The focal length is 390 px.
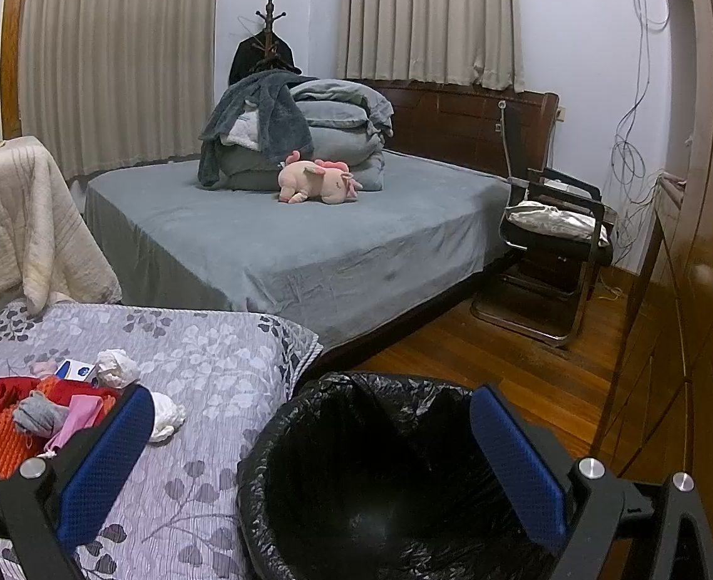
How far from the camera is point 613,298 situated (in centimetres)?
192.0

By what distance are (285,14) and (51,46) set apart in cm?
182.7

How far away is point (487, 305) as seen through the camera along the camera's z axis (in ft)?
5.570

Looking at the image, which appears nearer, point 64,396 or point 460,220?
point 64,396

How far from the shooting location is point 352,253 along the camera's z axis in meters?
1.075

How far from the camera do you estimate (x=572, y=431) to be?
41.18 inches

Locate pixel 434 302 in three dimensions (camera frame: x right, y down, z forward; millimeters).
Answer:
(303, 50, 1478)

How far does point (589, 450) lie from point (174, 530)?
1.175 m

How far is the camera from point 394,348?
1.402m

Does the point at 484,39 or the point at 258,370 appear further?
the point at 484,39

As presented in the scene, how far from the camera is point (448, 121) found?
2.373 metres

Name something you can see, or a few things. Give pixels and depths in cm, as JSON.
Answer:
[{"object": "black-bagged round waste bin", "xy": [393, 511], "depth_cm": 44.7}]

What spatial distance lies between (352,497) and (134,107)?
2722mm

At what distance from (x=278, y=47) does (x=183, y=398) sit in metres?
3.027

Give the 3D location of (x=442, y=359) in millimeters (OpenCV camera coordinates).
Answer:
(314, 252, 1360)

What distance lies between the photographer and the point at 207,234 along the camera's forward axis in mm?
1000

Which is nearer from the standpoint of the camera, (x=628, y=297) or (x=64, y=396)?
(x=64, y=396)

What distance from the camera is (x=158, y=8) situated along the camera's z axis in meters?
1.871
